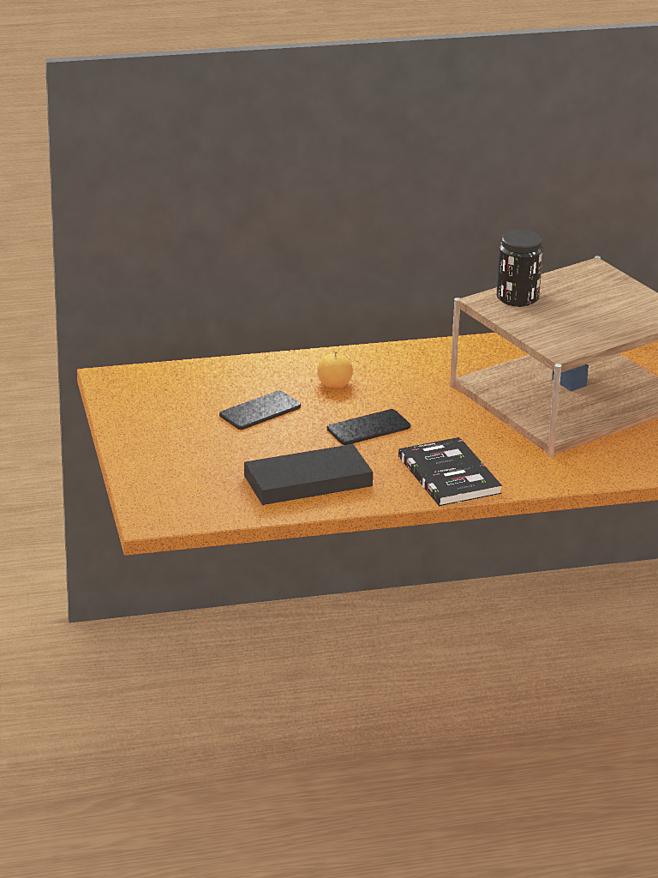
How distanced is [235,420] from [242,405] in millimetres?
58

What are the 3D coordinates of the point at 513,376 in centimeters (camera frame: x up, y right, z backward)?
(11.8, 35.0, -441.5)

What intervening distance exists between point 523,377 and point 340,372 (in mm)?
352

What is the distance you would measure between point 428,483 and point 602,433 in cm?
38.2

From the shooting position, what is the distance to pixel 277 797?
4.527m

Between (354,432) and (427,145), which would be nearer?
(354,432)

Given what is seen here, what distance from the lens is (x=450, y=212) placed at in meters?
4.709

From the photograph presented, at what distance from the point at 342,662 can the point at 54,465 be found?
1.030 m

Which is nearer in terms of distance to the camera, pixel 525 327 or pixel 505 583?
pixel 525 327

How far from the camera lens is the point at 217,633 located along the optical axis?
4992 millimetres

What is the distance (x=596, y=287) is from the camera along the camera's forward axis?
437.1cm

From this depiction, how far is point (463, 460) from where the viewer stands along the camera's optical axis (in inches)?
163.22

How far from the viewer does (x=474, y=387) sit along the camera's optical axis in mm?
4375

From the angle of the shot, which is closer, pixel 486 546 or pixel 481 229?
pixel 481 229

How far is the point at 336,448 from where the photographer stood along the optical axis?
4.147 metres

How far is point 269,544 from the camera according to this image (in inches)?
197.81

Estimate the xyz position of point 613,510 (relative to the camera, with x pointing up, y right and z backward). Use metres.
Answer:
(-0.159, 0.632, -5.183)
